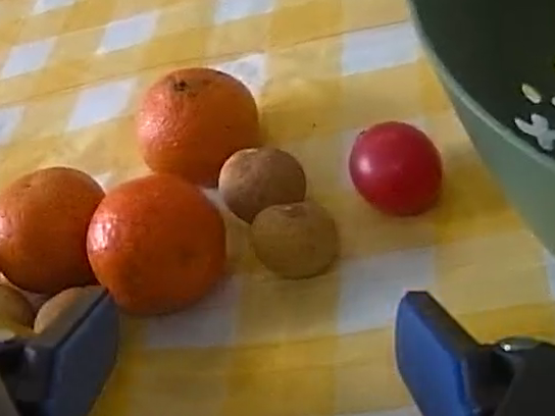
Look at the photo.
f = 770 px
If the photo were cut vertically halfway between the orange seen at x=154, y=230 and the red tomato seen at x=392, y=161, would the red tomato seen at x=392, y=161 be on the right or left piece?
right
Suppose the orange seen at x=154, y=230 is moved to where the red tomato seen at x=392, y=161 now sits. Which way does it go in the image, left or right?
right
If this photo were turned upside down, which would then appear lower in it: the orange seen at x=154, y=230 or the red tomato seen at x=392, y=161?
the red tomato
